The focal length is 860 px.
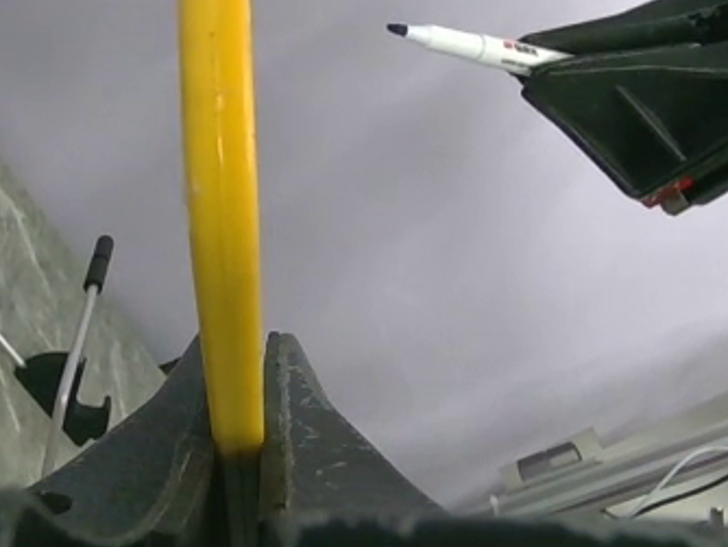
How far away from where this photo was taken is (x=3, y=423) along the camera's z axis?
1.617ft

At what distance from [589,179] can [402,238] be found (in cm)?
16.2

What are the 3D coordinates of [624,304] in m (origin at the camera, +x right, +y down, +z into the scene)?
(0.236, 0.027, 0.799)

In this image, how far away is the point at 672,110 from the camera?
0.321 metres

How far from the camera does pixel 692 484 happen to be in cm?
84.3

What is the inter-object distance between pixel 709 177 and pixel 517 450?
22.90 inches

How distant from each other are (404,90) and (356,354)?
0.257 meters

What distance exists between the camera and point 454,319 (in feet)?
2.579

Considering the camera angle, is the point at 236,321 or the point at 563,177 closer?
the point at 236,321

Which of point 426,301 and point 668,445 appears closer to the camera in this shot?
point 426,301

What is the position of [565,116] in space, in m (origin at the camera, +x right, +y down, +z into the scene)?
(0.072, -0.057, 0.314)

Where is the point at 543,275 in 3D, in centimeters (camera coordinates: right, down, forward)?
(15.8, 0.1, 77.2)

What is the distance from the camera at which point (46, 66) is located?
0.613 meters

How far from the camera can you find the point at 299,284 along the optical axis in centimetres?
74.5

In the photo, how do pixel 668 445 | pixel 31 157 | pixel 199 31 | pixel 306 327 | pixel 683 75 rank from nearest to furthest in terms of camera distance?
1. pixel 199 31
2. pixel 683 75
3. pixel 31 157
4. pixel 306 327
5. pixel 668 445

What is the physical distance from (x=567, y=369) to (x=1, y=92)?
0.562 meters

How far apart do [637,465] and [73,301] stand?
21.75 inches

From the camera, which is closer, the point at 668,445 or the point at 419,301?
the point at 419,301

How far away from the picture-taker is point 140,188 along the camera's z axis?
2.218 ft

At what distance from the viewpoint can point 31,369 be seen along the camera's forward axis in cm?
52.8

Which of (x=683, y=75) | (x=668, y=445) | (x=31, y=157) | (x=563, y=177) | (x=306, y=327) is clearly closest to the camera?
(x=683, y=75)

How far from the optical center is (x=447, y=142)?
2.263 ft

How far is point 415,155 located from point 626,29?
38.0 cm
